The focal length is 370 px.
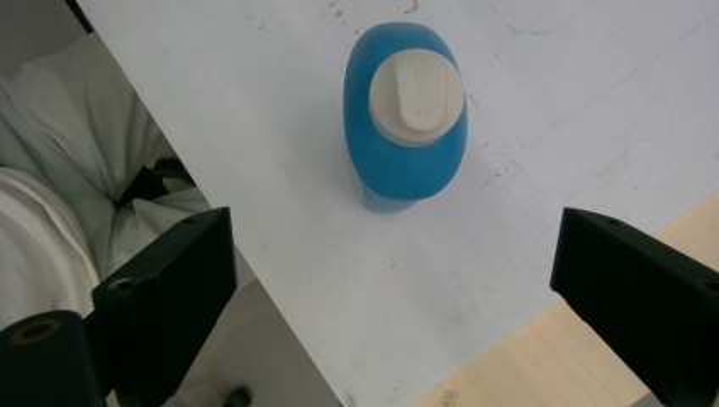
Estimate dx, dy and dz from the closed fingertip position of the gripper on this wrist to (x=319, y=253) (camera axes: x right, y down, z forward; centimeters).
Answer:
(-4.2, 3.6, 20.1)

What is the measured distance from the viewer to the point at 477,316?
310 mm

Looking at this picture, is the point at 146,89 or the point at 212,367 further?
the point at 212,367

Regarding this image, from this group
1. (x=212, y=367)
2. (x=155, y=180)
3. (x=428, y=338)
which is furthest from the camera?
(x=212, y=367)

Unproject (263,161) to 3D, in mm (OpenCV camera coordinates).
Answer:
(-82, -35, 316)

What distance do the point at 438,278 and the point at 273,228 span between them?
0.146 metres

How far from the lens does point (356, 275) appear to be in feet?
1.024

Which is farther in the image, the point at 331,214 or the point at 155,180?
the point at 155,180

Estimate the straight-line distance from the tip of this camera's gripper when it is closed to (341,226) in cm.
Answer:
20.4

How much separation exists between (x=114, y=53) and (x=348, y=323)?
0.310m

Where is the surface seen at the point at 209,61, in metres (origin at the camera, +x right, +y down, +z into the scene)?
(-0.130, -0.123, 0.319)

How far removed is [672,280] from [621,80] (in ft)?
1.085

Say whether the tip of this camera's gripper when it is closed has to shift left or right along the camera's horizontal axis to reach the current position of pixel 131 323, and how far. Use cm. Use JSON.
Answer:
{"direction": "left", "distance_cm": 4.7}

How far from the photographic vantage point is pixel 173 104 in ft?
1.043

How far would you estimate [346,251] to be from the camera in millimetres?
313

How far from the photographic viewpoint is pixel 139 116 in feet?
1.562

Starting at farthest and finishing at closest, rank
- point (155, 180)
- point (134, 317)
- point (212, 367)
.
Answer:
point (212, 367), point (155, 180), point (134, 317)

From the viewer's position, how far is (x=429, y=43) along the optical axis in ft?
0.507

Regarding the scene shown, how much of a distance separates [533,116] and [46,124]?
532 mm

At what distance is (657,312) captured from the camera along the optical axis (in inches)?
2.75

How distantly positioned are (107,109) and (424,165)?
18.43 inches

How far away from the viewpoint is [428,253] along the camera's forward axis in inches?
12.33

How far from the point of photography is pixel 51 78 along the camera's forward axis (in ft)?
1.448

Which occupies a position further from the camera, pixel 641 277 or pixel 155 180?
pixel 155 180

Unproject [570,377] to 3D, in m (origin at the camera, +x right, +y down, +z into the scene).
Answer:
(0.180, 0.149, 0.311)

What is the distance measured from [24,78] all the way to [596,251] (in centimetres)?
60.7

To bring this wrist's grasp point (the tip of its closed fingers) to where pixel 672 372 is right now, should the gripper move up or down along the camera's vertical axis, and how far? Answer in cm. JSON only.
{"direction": "down", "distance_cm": 2.5}
